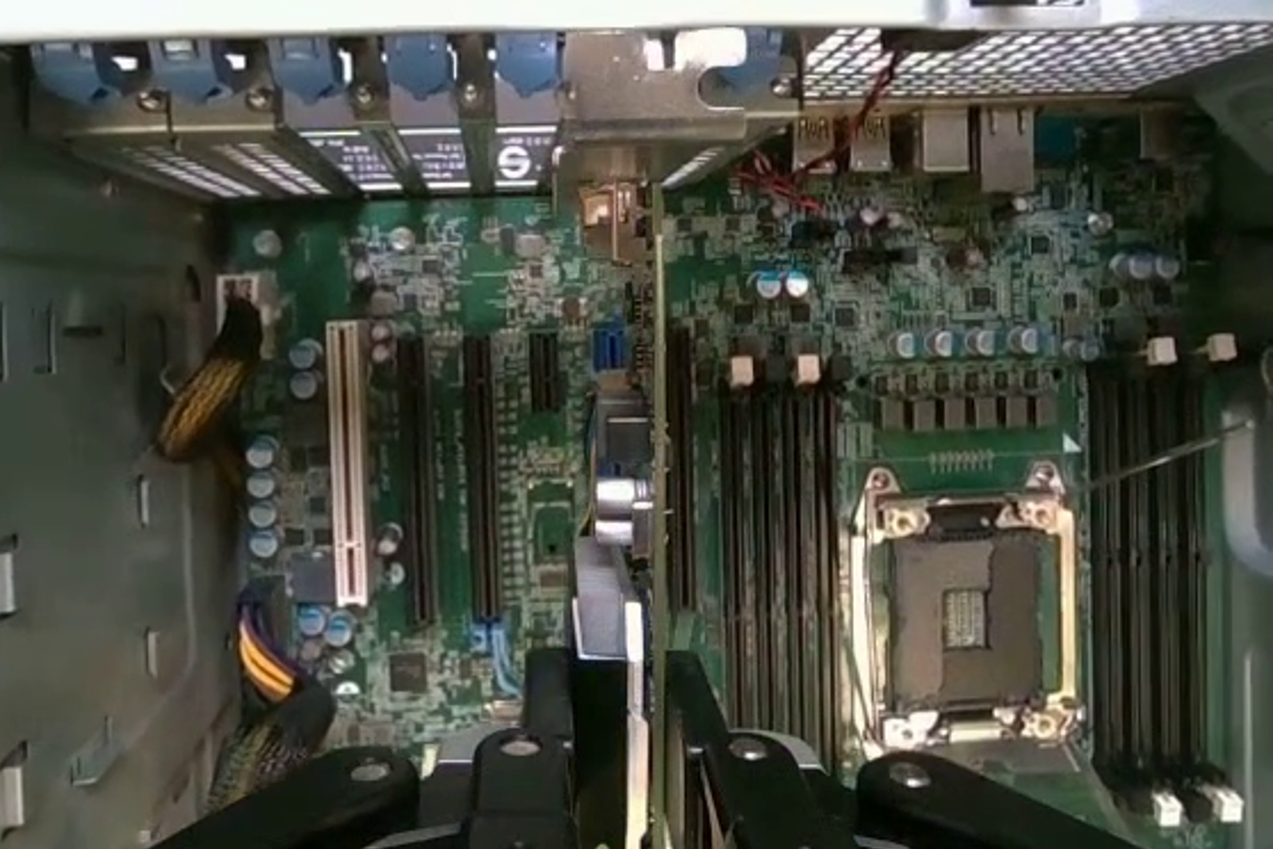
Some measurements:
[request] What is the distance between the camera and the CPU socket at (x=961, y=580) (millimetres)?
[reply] 291
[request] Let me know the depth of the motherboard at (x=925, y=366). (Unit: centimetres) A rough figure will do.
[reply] 29
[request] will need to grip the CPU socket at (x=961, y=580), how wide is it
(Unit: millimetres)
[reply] 77
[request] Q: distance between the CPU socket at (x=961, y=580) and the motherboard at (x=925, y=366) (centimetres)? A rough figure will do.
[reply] 7
